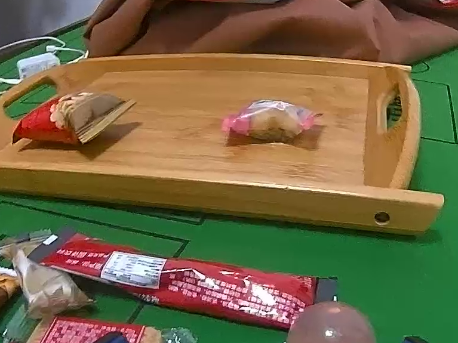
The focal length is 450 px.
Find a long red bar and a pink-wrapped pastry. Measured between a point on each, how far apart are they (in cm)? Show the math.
Long red bar: pixel (205, 289), depth ≈ 19.8 cm
Pink-wrapped pastry: pixel (269, 121), depth ≈ 30.2 cm
Gap in the image plane ≈ 10.6 cm
Depth gap = 30.2 - 19.8 = 10.4 cm
Total distance = √(gap in the image plane² + depth gap²) = √(10.6² + 10.4²) = 14.8 cm
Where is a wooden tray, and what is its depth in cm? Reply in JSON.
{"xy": [174, 191], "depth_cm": 25.1}
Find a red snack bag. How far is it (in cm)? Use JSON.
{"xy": [62, 121], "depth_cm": 30.1}
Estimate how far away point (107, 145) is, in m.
0.321
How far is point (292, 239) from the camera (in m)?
0.244
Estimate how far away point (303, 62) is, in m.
0.429
